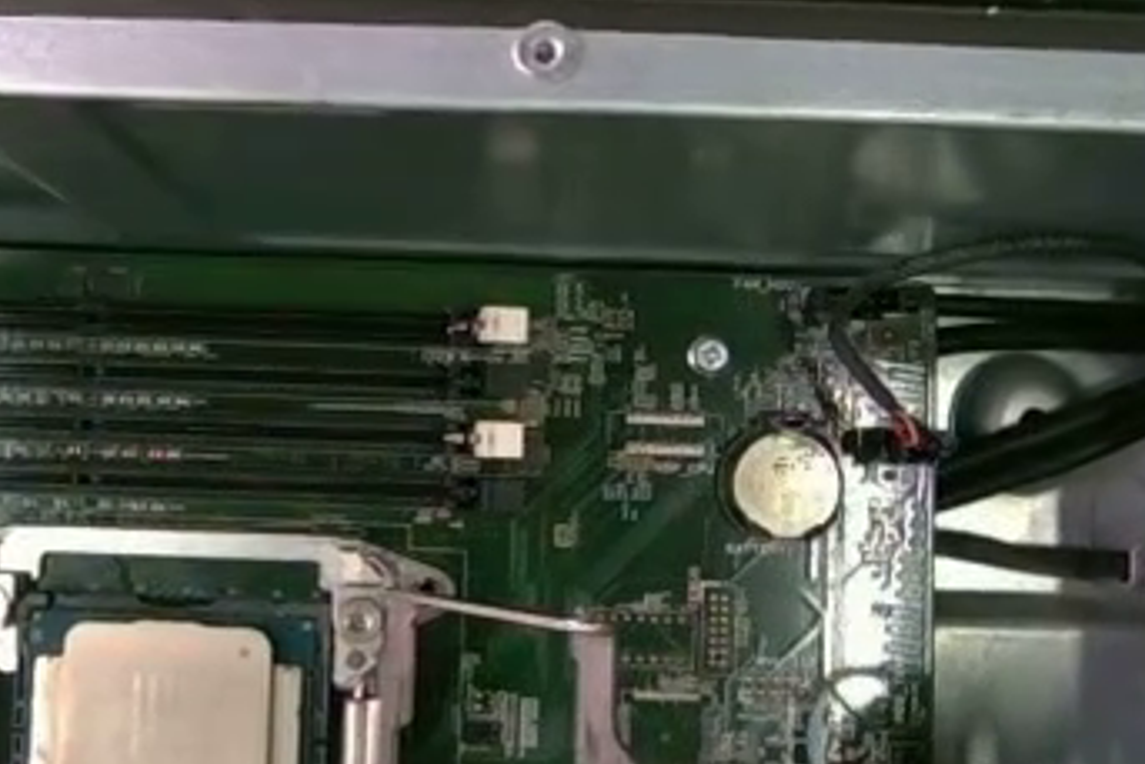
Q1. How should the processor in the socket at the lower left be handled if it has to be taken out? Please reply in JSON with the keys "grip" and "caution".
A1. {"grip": "Release the retention lever and frame first, then lift the processor straight up by its edges", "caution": "Avoid touching the contacts underneath, and guard against static discharge"}

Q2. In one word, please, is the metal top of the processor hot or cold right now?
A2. Unknown

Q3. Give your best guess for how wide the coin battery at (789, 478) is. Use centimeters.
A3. About 2.2 cm.

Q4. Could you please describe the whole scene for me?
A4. The photo looks down into a metal computer case holding a green circuit board. A processor sits in its socket at the lower left below a row of long dark memory slots, and a round silvery coin cell sits towards the right. Black cables run along the right side, and a metal rail with a round fastener crosses the top.

